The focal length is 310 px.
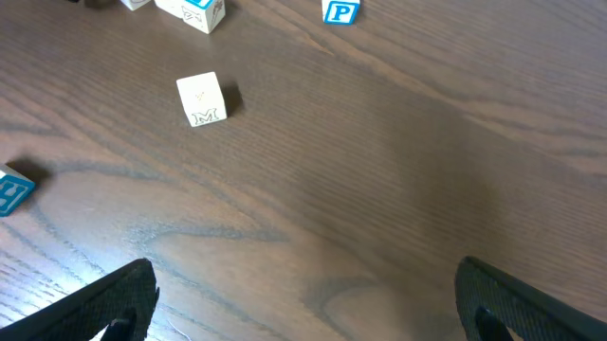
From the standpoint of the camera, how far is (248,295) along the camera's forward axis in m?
0.228

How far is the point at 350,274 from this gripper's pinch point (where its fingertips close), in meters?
0.161

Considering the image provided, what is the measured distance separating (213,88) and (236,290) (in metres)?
0.155

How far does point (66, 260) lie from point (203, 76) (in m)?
0.168

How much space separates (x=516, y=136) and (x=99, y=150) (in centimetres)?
38.1

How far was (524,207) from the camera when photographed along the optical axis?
0.928ft

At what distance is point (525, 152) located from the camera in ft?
0.987

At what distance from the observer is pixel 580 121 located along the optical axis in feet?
1.060

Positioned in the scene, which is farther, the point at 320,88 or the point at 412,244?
the point at 320,88

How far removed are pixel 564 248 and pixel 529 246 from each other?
36mm

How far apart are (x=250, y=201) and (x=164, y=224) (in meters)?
0.067

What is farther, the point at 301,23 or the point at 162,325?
the point at 301,23

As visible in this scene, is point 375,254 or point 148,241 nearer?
point 148,241

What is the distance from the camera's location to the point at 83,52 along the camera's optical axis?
0.264 m

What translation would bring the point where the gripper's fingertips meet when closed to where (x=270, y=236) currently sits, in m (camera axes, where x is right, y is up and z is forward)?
(-0.023, -0.018, 0.148)

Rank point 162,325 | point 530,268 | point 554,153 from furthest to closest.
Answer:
point 554,153
point 530,268
point 162,325

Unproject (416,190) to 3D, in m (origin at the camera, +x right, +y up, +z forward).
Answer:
(0.103, -0.019, 0.272)

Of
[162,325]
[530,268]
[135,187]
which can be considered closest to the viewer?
[162,325]

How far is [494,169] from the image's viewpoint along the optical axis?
0.291m

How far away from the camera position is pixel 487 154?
0.294 meters

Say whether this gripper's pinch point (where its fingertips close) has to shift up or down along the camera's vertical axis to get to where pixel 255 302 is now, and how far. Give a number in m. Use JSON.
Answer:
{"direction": "down", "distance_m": 0.064}

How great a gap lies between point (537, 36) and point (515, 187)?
195 millimetres

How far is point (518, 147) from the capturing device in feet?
0.991

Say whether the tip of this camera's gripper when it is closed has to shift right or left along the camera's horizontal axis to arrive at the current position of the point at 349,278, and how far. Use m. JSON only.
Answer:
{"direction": "right", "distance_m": 0.039}

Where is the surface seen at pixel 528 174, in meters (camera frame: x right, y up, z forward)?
(0.220, -0.005, 0.294)

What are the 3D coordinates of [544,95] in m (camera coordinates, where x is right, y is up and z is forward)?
(0.262, 0.080, 0.327)

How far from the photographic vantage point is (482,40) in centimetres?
33.7
